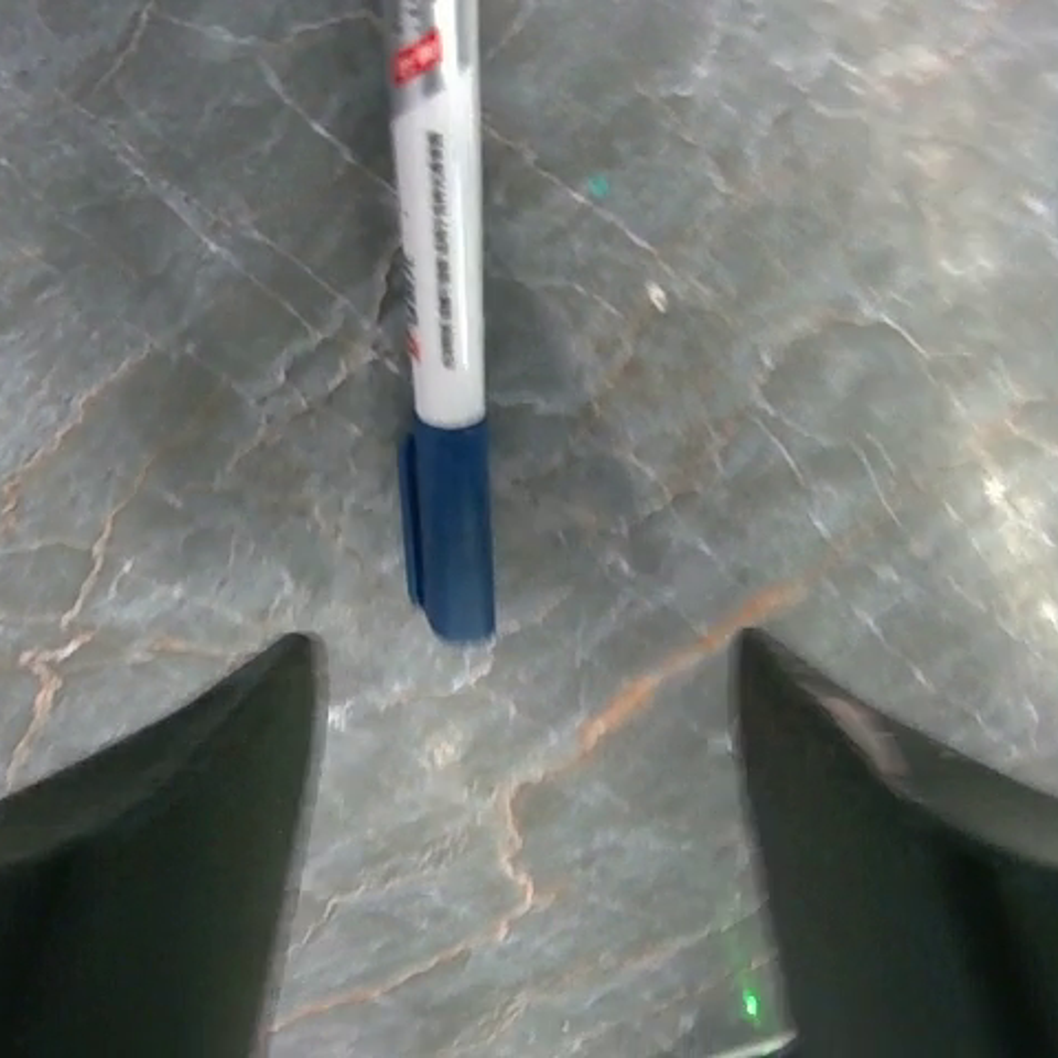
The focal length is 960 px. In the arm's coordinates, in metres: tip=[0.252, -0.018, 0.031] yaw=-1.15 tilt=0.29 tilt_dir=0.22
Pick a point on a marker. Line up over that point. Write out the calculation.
Marker: pixel (455, 578)
Where the gripper would land: (517, 575)
Gap right in the image ≈ -0.011 m
Gap up in the image ≈ 0.007 m
Image right, in the arm's axes = (cos(yaw), sin(yaw)) = (cos(-1.15), sin(-1.15)) = (0.408, -0.913)
Image up, in the arm's axes = (-sin(yaw), cos(yaw)) = (0.913, 0.408)
Move = gap right × image right + gap up × image up = -0.011 × (0.408, -0.913) + 0.007 × (0.913, 0.408) = (0.002, 0.013) m
Target = tip + move = (0.252, -0.018) + (0.002, 0.013) = (0.254, -0.005) m
Length of the move = √(0.002² + 0.013²) = 0.013 m
Lined up before moving (within 0.02 m)? 0.013 < 0.02, so yes
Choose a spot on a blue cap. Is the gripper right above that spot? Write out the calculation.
Blue cap: pixel (441, 452)
Where the gripper would land: (517, 575)
Gap right in the image ≈ -0.011 m
Gap up in the image ≈ 0.031 m
Image right, in the arm's axes = (cos(yaw), sin(yaw)) = (cos(-1.15), sin(-1.15)) = (0.408, -0.913)
Image up, in the arm's axes = (-sin(yaw), cos(yaw)) = (0.913, 0.408)
Move = gap right × image right + gap up × image up = -0.011 × (0.408, -0.913) + 0.031 × (0.913, 0.408) = (0.024, 0.023) m
Target = tip + move = (0.252, -0.018) + (0.024, 0.023) = (0.276, 0.005) m
Length of the move = √(0.024² + 0.023²) = 0.033 m
Lined up (within 0.02 m)? 0.033 ≥ 0.02, so no
